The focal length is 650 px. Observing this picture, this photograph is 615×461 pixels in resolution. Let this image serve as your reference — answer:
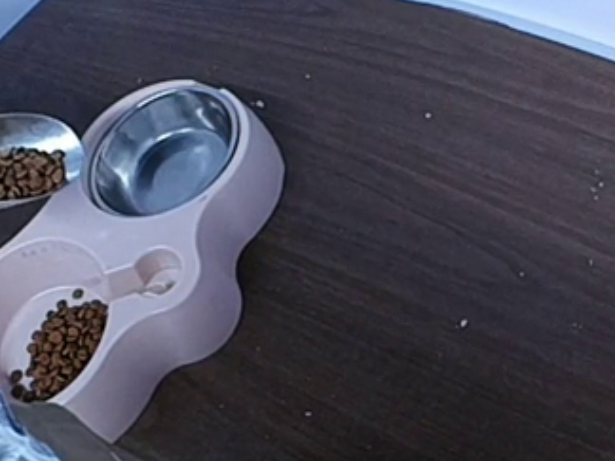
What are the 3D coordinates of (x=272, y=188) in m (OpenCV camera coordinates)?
(-0.025, -0.030, 0.466)

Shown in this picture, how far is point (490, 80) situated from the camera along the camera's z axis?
0.509 metres

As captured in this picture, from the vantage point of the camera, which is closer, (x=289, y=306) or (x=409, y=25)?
(x=289, y=306)

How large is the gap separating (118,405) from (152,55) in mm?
348

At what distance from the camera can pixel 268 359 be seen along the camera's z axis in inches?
15.87

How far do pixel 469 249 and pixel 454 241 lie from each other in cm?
1.2

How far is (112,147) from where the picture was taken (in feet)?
1.568

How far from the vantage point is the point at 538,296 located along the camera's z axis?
1.303 feet

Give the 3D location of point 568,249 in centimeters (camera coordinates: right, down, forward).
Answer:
(17.7, 1.1, 41.2)

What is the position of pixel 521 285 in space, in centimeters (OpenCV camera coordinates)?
(13.9, 3.5, 40.3)

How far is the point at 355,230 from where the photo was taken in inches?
17.57

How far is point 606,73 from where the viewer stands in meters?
0.499

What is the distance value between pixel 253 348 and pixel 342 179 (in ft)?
0.470

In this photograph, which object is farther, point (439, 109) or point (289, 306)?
point (439, 109)

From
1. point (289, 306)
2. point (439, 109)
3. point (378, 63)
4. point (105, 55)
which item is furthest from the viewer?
point (105, 55)

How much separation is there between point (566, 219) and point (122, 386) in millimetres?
317

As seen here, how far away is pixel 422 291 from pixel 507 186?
10.5cm

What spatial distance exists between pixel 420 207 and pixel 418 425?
0.157 meters

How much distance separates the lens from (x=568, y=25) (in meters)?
0.536

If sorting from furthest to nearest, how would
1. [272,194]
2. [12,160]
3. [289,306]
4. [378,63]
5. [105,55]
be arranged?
[105,55] → [378,63] → [272,194] → [289,306] → [12,160]

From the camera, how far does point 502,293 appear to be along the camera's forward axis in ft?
1.323

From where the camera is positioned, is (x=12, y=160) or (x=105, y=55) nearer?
(x=12, y=160)

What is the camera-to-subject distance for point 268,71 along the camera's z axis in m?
0.552
